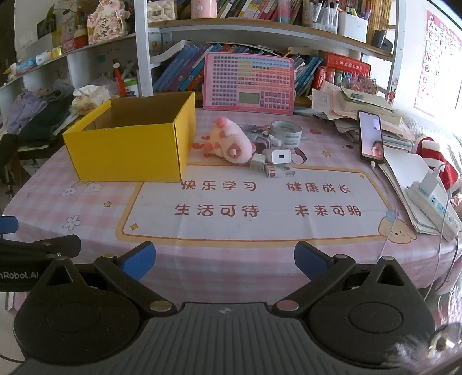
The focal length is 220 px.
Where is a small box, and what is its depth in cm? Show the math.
Position in the image: (273, 170)
Edges: (264, 170), (294, 170)
Apparent size = 294 - 264 = 30 px
Physical size ~ 6.1 cm
Depth = focal length * physical size / apparent size = 220 * 6.1 / 30 = 44.7 cm
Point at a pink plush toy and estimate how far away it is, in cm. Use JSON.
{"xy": [228, 142], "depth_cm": 41.3}
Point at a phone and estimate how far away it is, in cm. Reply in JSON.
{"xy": [371, 141], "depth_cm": 47.2}
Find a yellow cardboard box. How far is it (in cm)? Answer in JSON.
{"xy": [129, 138], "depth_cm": 33.5}
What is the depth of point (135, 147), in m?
0.35
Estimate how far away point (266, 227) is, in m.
0.32
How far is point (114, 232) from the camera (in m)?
0.30
